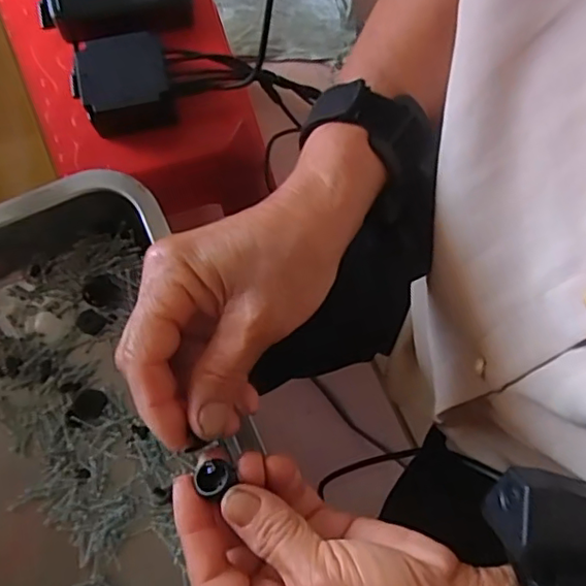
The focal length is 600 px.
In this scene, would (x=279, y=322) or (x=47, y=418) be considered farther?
(x=47, y=418)

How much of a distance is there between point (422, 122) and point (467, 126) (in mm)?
35

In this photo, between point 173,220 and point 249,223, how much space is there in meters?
0.46

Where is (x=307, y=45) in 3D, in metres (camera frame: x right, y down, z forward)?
(0.024, -0.399, 0.976)

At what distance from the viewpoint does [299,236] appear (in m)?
0.25

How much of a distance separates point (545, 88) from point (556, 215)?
0.05 metres

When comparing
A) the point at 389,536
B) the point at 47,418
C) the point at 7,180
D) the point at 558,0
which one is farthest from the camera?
the point at 7,180

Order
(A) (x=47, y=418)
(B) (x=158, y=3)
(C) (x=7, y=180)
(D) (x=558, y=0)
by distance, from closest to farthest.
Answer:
(D) (x=558, y=0) < (A) (x=47, y=418) < (C) (x=7, y=180) < (B) (x=158, y=3)

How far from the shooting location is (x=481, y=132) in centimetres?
25.4

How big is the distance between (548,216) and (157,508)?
10.09 inches

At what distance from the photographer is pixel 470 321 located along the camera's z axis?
1.000 feet

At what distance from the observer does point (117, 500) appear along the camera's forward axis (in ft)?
1.13

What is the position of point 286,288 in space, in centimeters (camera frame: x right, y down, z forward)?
(-0.3, -0.2, 24.5)

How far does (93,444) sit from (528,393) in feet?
0.79

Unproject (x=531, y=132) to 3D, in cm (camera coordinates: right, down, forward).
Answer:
(9.5, -6.4, 24.1)

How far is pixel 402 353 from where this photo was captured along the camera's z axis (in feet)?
1.45

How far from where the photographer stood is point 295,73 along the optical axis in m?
0.97

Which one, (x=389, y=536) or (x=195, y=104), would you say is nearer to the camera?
(x=389, y=536)

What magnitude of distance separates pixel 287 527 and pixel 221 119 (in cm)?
47.0

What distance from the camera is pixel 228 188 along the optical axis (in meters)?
0.68

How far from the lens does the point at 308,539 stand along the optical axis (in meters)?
0.24

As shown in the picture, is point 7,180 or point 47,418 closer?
point 47,418

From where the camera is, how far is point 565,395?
0.27m
